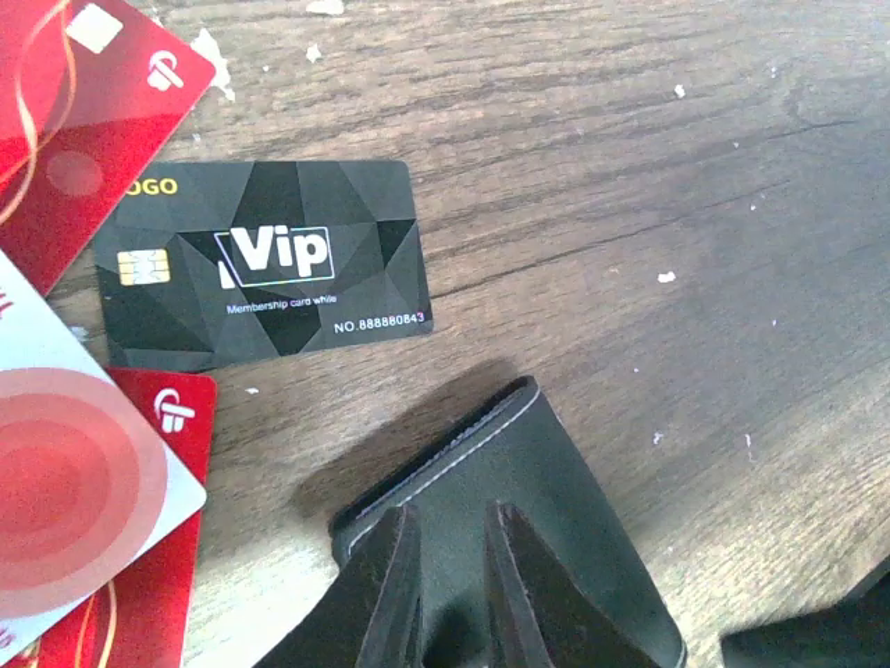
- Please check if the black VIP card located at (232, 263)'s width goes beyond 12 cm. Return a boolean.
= False
